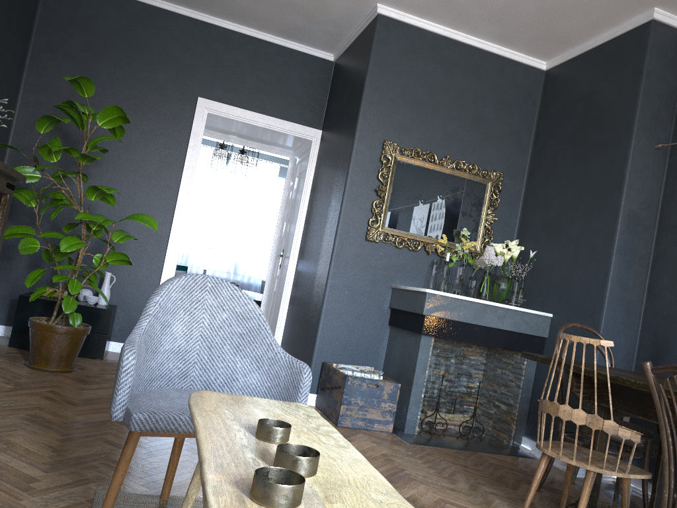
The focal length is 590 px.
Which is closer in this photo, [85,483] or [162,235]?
[85,483]

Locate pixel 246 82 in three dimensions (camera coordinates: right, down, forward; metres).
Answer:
(-0.83, -1.62, 5.25)

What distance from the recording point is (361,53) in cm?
462

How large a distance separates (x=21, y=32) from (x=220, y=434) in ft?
14.9

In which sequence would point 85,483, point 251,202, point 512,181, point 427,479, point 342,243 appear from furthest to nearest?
point 251,202, point 512,181, point 342,243, point 427,479, point 85,483

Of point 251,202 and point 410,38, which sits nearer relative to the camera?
point 410,38

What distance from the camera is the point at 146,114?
4998 mm

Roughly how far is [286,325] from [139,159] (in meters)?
1.91

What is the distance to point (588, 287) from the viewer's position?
3.86 m

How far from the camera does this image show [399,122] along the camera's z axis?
4.45 metres

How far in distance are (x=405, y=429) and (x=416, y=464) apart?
691mm

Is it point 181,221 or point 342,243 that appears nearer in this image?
point 342,243

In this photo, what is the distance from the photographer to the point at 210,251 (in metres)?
9.65

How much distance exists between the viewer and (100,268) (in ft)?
13.0

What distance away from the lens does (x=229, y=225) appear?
381 inches

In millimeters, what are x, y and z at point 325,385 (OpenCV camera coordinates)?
(-90, 857, 4098)

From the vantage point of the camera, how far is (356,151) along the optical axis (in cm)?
436

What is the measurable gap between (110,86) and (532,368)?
4044 mm

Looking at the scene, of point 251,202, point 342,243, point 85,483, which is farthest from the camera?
point 251,202

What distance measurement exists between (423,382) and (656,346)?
1.46 meters

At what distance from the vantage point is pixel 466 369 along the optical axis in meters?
4.59

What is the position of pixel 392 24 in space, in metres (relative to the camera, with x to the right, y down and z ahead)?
(0.41, -1.81, 4.43)

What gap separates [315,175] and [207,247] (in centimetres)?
476
